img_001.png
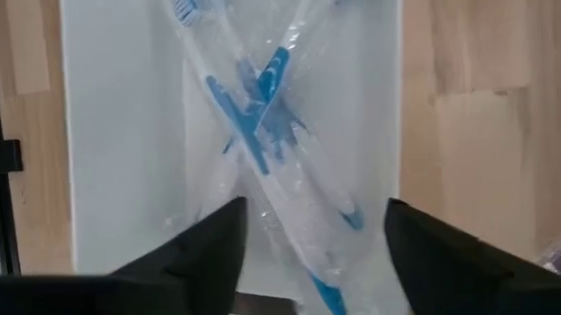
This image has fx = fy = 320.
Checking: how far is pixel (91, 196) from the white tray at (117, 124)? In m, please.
0.037m.
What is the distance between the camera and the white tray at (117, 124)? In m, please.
0.161m.
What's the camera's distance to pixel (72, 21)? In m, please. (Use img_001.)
0.134m.
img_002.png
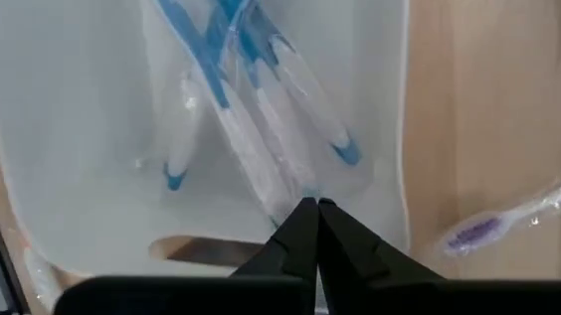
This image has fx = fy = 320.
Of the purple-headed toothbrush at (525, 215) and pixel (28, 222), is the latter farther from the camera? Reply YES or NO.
NO.
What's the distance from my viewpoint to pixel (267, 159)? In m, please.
0.153m.
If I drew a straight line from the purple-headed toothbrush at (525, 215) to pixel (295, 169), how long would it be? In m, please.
0.111m.
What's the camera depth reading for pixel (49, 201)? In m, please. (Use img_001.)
0.251m.
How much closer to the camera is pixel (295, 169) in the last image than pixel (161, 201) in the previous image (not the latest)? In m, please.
0.038m.
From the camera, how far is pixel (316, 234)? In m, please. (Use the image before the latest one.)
0.180m.
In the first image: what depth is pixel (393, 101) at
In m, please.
0.178m.
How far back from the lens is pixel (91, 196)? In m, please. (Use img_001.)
0.148m.
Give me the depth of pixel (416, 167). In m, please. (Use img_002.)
0.157m.
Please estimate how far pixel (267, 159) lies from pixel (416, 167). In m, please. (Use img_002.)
0.074m.
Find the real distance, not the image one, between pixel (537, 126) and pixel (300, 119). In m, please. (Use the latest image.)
0.105m.
